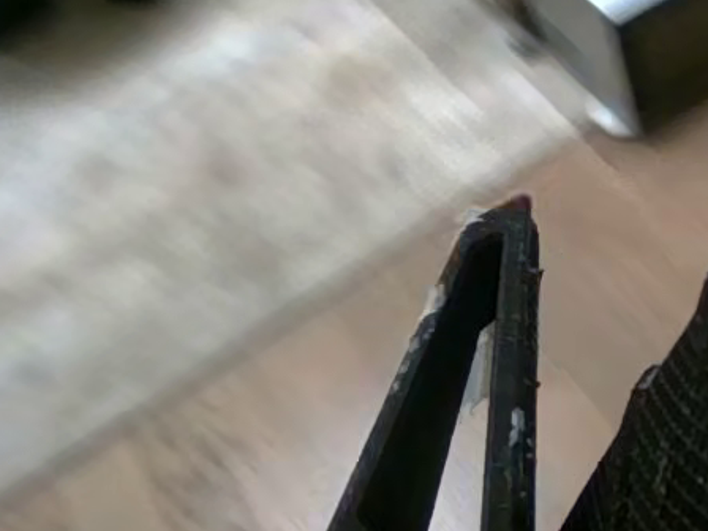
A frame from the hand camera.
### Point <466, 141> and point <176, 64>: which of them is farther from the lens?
point <176, 64>

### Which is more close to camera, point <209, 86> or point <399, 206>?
point <399, 206>

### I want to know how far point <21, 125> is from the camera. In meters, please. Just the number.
2.67

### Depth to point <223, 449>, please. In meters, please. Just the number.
1.74

